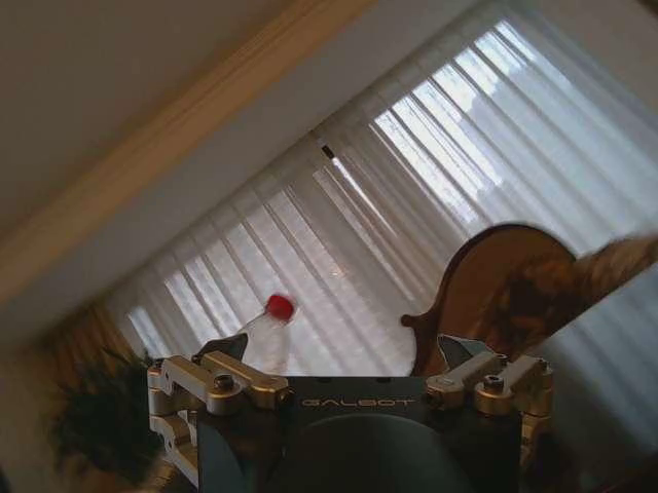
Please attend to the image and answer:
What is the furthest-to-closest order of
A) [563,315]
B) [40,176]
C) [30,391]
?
[30,391] > [40,176] > [563,315]

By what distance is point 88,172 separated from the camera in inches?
81.32

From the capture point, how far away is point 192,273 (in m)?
2.921

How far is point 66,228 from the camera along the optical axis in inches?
82.91

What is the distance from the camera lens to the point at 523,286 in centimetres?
163.2

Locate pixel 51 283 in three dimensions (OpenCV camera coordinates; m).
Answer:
(-1.575, 0.200, 2.302)

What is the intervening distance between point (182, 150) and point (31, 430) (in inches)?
79.11

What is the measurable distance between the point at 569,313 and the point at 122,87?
2071 mm

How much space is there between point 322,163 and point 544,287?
1727mm

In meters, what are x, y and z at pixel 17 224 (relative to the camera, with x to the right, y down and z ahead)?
(-1.596, -0.130, 2.073)

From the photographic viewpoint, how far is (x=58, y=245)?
2106 millimetres

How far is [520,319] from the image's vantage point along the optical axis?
5.264 feet

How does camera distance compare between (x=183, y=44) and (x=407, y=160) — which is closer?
(x=183, y=44)

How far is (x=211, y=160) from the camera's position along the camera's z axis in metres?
2.237

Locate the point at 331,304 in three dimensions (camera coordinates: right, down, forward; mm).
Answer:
(46, 367, 2683)

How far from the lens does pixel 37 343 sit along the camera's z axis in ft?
9.411

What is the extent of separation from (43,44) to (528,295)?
6.661 ft

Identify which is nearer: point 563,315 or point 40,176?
point 563,315

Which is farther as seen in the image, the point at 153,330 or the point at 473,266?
the point at 153,330

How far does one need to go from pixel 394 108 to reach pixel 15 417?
315.0 cm

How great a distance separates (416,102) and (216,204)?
1.562m

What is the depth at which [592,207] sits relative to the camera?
96.00 inches

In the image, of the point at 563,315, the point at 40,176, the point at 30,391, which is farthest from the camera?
the point at 30,391
